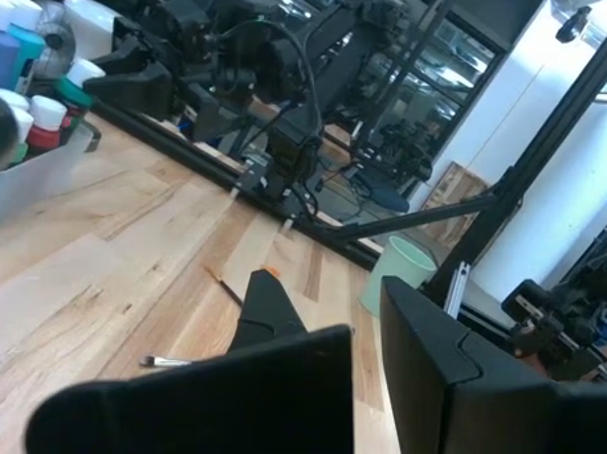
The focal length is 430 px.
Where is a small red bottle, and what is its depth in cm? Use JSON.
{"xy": [47, 109], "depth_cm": 37.2}
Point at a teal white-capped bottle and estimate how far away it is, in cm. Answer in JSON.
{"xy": [29, 11], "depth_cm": 38.9}
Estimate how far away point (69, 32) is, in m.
0.490
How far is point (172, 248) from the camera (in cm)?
49.4
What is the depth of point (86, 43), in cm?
50.5
